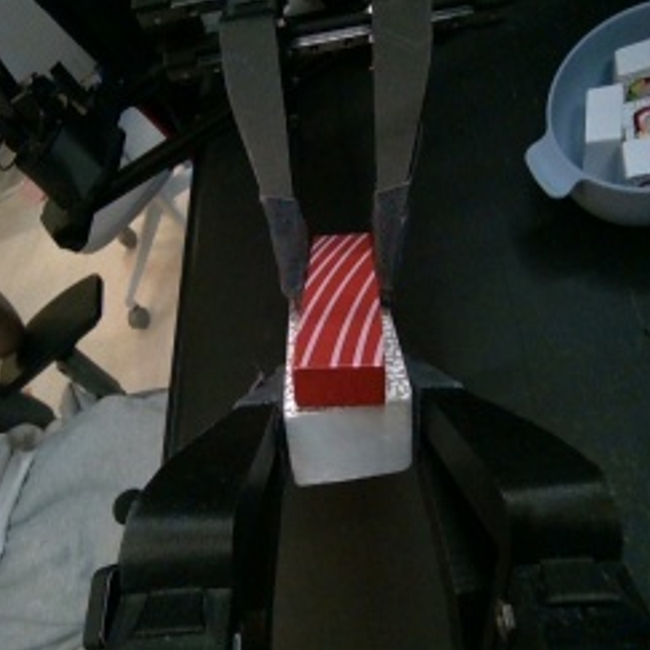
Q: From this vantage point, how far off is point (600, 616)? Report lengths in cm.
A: About 6.5 cm
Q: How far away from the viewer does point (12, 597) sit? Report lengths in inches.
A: About 23.1 in
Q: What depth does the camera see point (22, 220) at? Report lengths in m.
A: About 3.022 m
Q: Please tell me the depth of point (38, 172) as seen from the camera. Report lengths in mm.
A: About 623 mm
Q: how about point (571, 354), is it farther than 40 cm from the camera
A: Nope
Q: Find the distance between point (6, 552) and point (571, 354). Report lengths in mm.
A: About 760 mm
